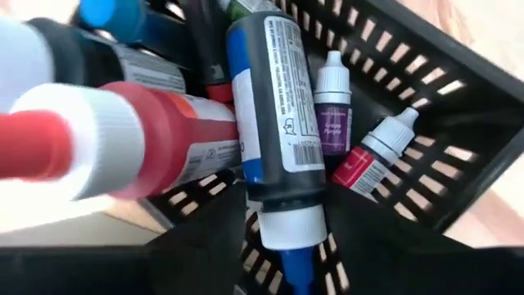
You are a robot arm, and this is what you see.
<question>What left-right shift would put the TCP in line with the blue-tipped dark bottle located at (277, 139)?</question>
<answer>For the fingers to line up with the blue-tipped dark bottle located at (277, 139), the hand should shift 0.005 meters to the left.</answer>
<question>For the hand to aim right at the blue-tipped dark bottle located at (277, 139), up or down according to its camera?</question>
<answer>To point right at the blue-tipped dark bottle located at (277, 139), the image-frame shift for the gripper is up.</answer>
